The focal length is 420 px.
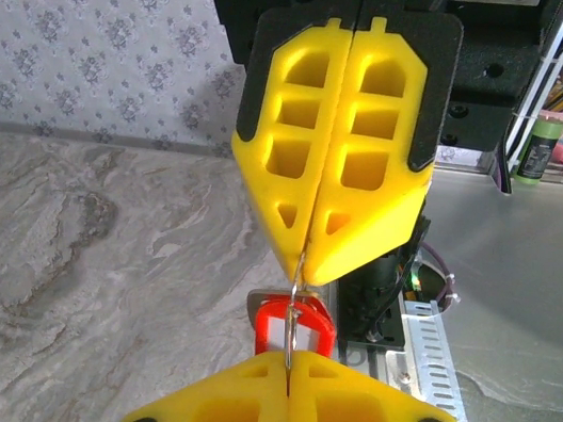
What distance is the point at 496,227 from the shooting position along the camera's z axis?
0.618 m

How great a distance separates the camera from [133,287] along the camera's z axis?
47.0 cm

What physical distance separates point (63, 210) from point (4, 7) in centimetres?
37.3

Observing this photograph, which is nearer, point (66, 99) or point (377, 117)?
point (377, 117)

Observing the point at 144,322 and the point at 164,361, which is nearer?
the point at 164,361

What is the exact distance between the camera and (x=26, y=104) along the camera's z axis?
76.9 cm

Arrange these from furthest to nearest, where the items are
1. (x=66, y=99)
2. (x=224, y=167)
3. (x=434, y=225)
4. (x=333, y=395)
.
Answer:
(x=66, y=99)
(x=224, y=167)
(x=434, y=225)
(x=333, y=395)

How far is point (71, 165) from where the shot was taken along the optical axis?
0.651m

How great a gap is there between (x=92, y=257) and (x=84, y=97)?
0.382 metres

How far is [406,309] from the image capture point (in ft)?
1.578

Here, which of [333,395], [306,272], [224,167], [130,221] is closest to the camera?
[333,395]

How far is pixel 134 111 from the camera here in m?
0.758

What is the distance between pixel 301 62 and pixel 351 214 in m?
0.043

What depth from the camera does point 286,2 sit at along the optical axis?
0.419 feet

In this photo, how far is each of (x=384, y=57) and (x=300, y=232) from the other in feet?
0.159

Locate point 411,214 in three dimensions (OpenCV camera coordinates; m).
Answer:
(0.032, 0.001, 0.104)

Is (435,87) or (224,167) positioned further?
(224,167)

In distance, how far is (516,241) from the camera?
59.4cm

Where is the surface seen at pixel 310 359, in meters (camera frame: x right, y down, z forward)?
(0.006, 0.030, 0.084)

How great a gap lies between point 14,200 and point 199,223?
0.260 metres

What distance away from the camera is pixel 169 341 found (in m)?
0.418

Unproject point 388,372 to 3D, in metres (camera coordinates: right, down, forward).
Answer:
(0.107, 0.161, 0.412)

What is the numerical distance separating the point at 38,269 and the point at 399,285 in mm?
412
